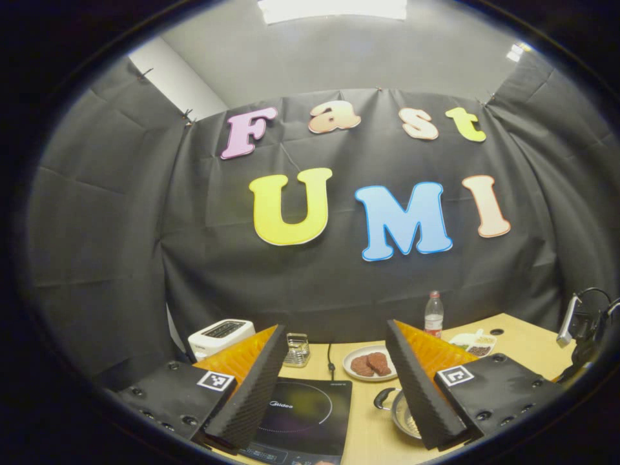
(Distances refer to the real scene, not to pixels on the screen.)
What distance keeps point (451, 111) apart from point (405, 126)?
0.384m

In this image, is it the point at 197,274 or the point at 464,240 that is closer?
the point at 464,240

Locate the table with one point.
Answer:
(530, 335)

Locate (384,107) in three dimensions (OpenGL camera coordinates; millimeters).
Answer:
(366, 744, -834)

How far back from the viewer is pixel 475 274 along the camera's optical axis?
63.4 cm

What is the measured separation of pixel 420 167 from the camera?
0.770 metres

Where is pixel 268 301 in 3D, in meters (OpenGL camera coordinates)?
(-0.175, -0.317, -0.791)

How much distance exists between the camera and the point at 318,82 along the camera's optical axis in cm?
179.3

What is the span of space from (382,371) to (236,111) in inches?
62.90

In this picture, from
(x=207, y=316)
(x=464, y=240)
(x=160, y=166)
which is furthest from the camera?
(x=160, y=166)

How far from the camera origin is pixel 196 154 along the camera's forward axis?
1001mm

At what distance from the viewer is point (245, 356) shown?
0.094 meters

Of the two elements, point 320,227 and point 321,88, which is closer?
point 320,227

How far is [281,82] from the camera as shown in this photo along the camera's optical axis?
1815 millimetres

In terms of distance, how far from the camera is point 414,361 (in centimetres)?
7.5

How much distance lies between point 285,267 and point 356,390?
0.569m

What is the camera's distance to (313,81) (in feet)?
5.798

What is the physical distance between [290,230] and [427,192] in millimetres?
592
